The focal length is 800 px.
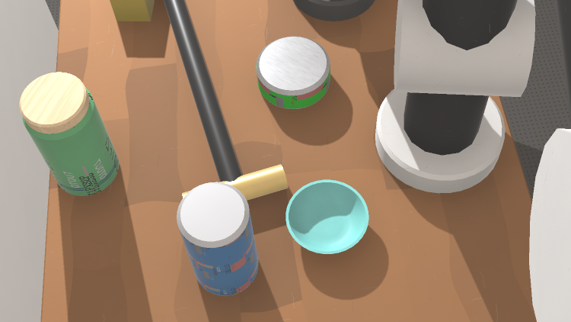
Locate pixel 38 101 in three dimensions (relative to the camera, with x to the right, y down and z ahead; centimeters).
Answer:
(-23.9, -5.7, 76.2)

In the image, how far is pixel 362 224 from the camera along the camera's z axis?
816 millimetres

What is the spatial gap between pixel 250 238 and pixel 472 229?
24.4cm

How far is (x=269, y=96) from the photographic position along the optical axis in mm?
906

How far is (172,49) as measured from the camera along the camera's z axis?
967 millimetres

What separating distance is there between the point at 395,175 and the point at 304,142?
0.109 metres

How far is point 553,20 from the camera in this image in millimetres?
2110

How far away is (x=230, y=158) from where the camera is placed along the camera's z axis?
2.806 feet

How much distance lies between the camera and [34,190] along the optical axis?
55.57 inches

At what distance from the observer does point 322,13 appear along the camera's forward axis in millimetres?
965

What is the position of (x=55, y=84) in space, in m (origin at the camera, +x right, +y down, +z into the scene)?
(-0.225, -0.075, 0.772)

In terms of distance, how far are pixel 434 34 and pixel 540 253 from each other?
1.073 ft

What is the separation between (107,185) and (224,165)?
0.428 feet

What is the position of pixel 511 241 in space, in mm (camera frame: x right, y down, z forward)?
(230, 82, 819)

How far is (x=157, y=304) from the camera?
799 mm

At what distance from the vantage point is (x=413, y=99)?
2.594 ft

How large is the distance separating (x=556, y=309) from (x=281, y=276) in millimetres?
467
